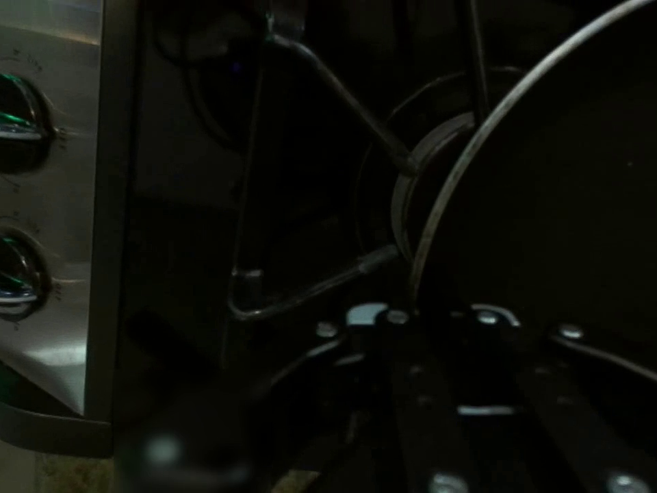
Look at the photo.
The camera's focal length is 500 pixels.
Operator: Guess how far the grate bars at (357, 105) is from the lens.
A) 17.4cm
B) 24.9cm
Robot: A) 17.4cm
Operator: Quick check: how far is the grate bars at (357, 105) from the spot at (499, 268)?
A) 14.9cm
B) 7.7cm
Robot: B) 7.7cm
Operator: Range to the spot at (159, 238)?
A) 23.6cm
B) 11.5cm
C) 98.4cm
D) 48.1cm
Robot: A) 23.6cm
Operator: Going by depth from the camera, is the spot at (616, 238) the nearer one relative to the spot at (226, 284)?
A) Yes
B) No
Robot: A) Yes
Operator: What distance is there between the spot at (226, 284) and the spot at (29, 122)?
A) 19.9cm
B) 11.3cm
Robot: B) 11.3cm
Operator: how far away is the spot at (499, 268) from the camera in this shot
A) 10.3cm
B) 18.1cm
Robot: B) 18.1cm
